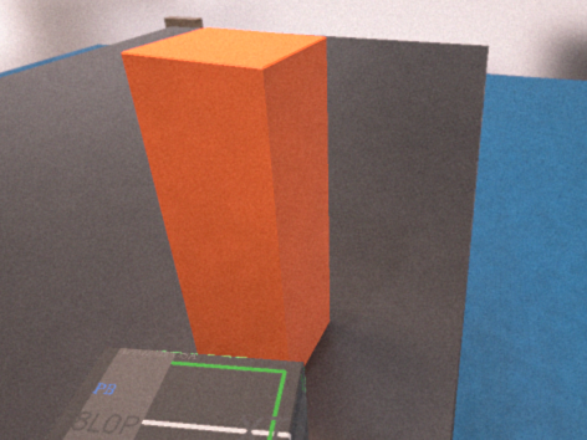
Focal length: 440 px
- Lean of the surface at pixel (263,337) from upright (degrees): 0
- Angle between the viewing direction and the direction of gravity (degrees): 57
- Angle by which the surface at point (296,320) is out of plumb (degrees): 0
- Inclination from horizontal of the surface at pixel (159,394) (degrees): 0
